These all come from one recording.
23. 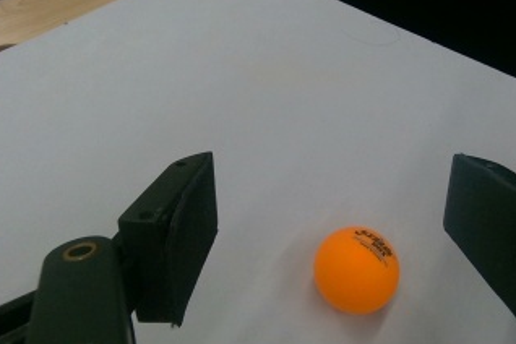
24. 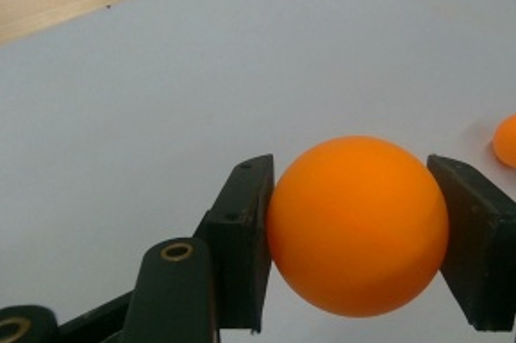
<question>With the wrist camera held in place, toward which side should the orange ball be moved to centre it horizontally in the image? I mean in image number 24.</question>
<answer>left</answer>
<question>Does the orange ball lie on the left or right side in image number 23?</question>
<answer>right</answer>
